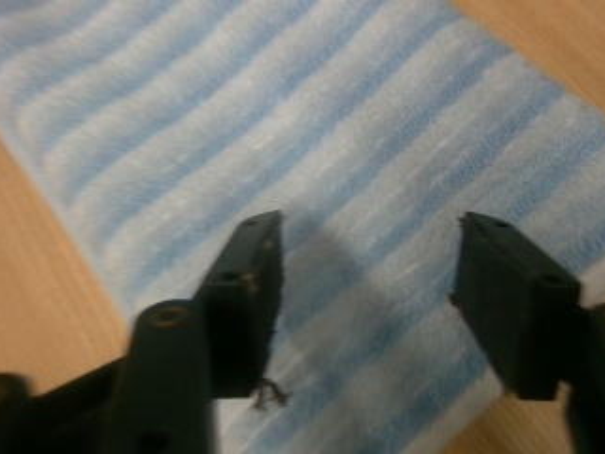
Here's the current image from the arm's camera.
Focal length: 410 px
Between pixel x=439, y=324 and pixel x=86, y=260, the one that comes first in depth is pixel x=439, y=324.
